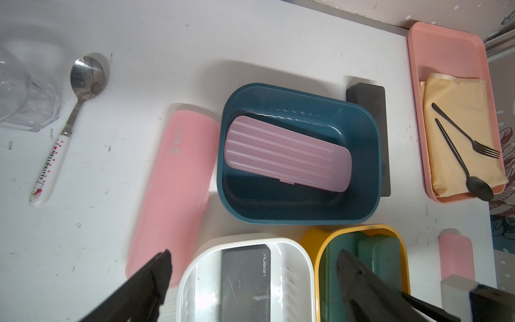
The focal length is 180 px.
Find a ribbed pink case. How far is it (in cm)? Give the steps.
Location: (287, 156)
Opposite edges: (281, 181), (295, 132)
Apparent size = √((295 - 281)² + (181 - 132)²) = 51 px
Actual size ≈ 7.5 cm
Distance from the camera = focal length · actual size / apparent size = 180 · 7.5 / 51 = 26.5 cm
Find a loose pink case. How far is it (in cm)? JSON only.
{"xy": [172, 189], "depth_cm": 24.1}
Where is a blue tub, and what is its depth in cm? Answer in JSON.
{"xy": [362, 140], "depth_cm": 29.7}
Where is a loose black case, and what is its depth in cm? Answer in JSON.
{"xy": [370, 97], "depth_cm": 33.8}
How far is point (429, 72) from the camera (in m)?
0.422
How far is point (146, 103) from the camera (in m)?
0.256
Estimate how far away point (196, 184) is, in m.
0.250
